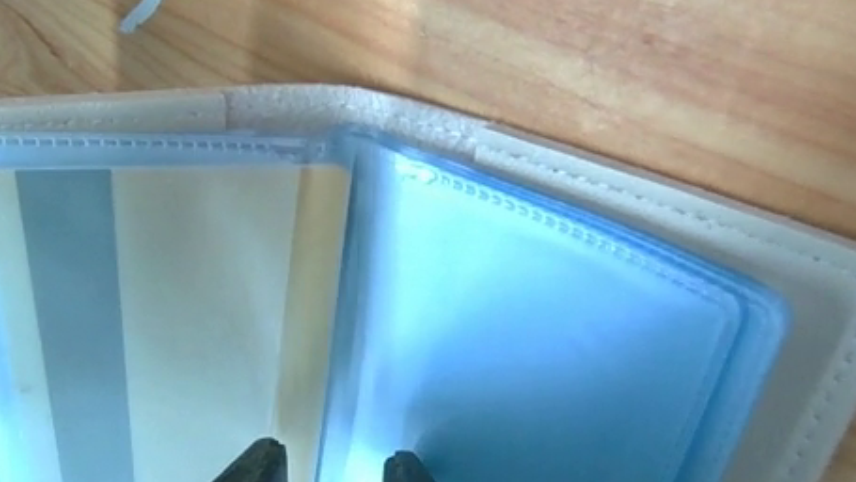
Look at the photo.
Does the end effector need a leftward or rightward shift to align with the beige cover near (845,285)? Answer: right
